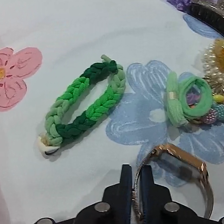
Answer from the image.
The image puts point [82, 111] at a depth of 5.6 inches.
From the lens, point [51, 196] is about 4.4 inches away.
The estimated depth of point [207, 134] from the camera is 5.5 inches.
